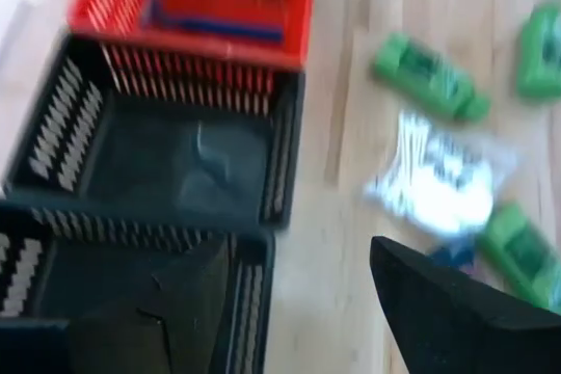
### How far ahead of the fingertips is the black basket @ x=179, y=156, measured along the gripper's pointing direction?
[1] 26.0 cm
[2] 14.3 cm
2

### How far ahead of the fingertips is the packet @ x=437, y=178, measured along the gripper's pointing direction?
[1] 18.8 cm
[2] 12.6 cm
2

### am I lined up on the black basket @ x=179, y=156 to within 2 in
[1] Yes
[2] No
2

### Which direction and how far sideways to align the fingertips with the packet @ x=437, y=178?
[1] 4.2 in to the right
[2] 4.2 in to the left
1

